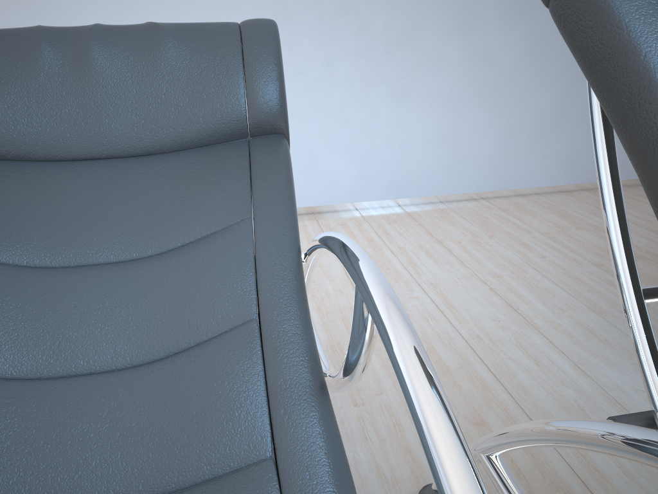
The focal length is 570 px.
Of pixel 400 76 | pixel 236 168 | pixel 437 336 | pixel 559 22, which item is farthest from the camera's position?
pixel 400 76

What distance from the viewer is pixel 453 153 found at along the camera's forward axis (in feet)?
10.5

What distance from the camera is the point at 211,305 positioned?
87cm

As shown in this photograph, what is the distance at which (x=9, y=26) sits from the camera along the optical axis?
2.61 meters

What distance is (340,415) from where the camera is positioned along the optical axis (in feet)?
4.79

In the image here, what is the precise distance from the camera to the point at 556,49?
3.11 meters

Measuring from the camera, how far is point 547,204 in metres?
3.16

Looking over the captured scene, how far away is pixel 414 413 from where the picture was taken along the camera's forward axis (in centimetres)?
44

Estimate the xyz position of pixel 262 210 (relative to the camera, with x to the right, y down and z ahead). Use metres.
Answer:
(-0.11, -0.06, 0.97)

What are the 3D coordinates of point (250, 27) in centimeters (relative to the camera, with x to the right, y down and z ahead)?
(-16, -45, 117)

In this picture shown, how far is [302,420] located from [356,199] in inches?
98.2

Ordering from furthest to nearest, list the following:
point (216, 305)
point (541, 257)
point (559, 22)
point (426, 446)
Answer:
point (541, 257) > point (216, 305) > point (559, 22) > point (426, 446)

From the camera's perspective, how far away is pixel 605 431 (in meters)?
0.56

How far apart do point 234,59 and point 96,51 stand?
27cm

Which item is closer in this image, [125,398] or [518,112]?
[125,398]

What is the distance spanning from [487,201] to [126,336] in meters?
2.74

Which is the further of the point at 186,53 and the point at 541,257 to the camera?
the point at 541,257

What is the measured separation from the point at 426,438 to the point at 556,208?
294cm

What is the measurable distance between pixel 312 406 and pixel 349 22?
250 cm

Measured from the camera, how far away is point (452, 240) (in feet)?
8.77

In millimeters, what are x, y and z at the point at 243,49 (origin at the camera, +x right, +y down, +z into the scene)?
(-171, -395, 1143)

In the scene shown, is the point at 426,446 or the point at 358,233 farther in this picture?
the point at 358,233

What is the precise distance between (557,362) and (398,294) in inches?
25.5
